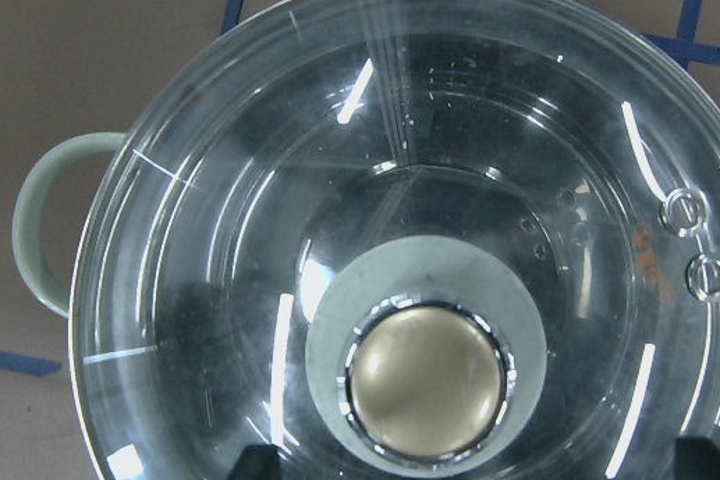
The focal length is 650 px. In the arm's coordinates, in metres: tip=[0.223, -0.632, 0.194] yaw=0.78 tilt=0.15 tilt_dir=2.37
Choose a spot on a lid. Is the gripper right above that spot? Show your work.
Lid: at (432, 238)
Where the gripper would land: (472, 452)
Error right in the image ≈ -0.008 m
Error up in the image ≈ 0.053 m
Image right, in the arm's axes = (cos(yaw), sin(yaw)) = (cos(0.78), sin(0.78)) = (0.711, 0.703)
Image up, in the arm's axes = (-sin(yaw), cos(yaw)) = (-0.703, 0.711)
Move = error right · image right + error up · image up = -0.008 · (0.711, 0.703) + 0.053 · (-0.703, 0.711) = (-0.043, 0.032) m
Target = tip + move = (0.223, -0.632) + (-0.043, 0.032) = (0.180, -0.600) m
Length of the move = √((-0.043)² + 0.032²) = 0.054 m
Lined up (within 0.02 m)? 0.054 ≥ 0.02, so no
